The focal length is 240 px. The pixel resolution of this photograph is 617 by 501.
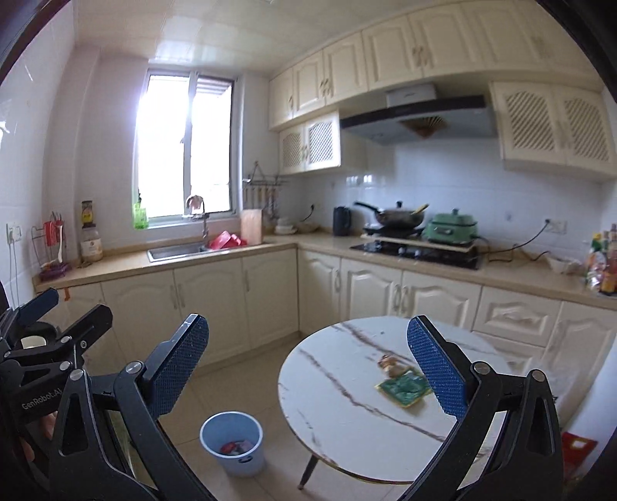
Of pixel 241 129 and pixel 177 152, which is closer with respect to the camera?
pixel 177 152

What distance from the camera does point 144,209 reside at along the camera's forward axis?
1.41 metres

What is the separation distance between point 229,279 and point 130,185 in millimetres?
1011

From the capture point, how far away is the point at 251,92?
1817 mm

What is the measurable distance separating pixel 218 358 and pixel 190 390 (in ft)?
0.97

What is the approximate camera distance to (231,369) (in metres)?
1.43

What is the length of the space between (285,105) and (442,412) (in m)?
2.15

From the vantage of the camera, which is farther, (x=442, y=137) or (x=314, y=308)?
(x=314, y=308)

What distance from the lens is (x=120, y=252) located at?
4.269 ft

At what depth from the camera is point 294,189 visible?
2.25 m

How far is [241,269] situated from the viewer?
1.40 m

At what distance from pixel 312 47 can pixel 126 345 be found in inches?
94.64

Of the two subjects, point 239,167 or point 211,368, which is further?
point 239,167

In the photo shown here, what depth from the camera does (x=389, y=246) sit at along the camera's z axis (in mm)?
1373

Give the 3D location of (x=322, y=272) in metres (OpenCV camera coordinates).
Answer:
(0.104, 0.152, 1.501)

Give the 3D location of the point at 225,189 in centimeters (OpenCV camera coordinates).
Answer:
(-70.2, -51.1, 195.5)

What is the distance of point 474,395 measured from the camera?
0.05 meters

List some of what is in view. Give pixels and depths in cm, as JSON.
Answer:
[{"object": "blue bin", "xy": [233, 443], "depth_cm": 73.4}, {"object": "L-shaped counter", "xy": [231, 254], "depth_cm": 134.0}, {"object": "wok", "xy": [397, 218], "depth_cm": 124.1}, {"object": "brown scrap", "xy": [390, 364], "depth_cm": 45.4}, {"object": "green cooker", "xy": [451, 227], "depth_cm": 94.7}, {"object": "round marble table", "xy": [339, 385], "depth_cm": 42.8}]
